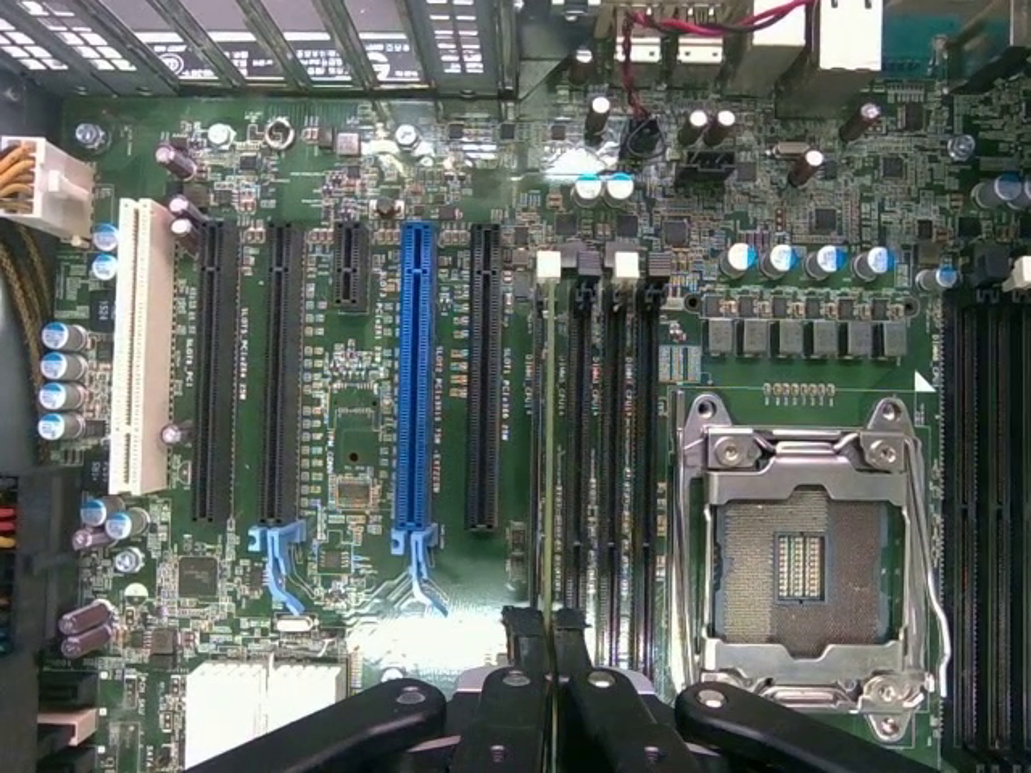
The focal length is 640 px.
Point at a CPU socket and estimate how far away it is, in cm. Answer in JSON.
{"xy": [803, 596], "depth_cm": 18.8}
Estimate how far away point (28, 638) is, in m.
0.172
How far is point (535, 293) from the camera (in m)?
0.192
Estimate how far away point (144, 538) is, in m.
0.194
